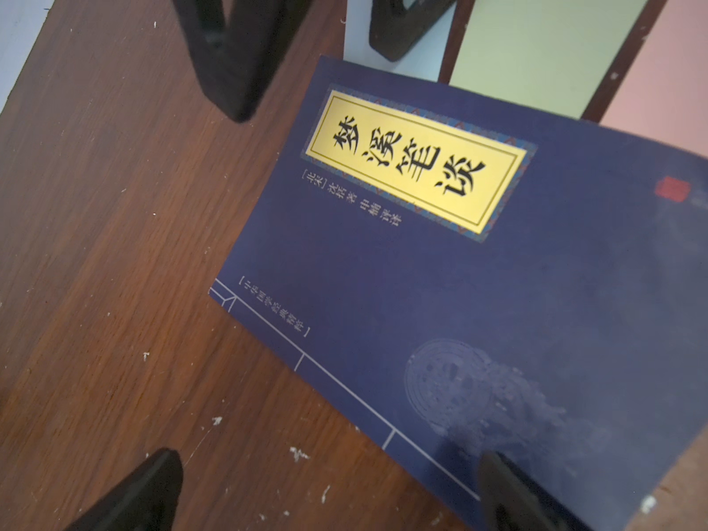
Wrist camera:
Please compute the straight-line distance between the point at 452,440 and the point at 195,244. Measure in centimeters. 16.3
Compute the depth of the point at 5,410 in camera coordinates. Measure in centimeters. 20.0
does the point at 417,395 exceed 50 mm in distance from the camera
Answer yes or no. Yes.
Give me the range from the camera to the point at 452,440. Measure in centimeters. 11.0
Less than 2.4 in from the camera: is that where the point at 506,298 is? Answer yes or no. No.
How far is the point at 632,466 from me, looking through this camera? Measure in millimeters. 91
